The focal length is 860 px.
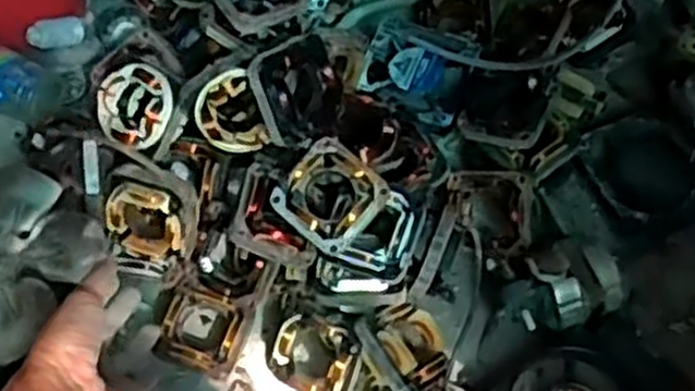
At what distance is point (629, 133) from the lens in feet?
2.92

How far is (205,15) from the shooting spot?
80.2cm

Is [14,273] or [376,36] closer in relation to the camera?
[14,273]

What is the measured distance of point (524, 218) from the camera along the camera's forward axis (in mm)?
823

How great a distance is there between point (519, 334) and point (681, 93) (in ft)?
0.93

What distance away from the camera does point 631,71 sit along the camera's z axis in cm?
97.9

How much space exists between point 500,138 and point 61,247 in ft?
1.37

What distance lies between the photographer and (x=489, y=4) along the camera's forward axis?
3.104 feet

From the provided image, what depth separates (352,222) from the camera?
740 mm

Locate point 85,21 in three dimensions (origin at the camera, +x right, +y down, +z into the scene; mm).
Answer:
(-288, -192, 945)

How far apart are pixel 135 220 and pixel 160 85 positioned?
0.423ft

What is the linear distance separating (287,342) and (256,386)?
2.07 inches

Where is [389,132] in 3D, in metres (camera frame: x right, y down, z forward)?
(0.039, -0.058, 0.798)

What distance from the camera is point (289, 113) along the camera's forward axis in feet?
2.42

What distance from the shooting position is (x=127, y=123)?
80.4 centimetres

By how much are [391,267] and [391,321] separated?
0.05 meters

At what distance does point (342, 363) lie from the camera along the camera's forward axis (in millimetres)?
759

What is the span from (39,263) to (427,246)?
0.35 metres

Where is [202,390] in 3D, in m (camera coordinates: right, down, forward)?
(-0.136, 0.183, 0.808)

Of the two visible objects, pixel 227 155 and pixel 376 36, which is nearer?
pixel 227 155
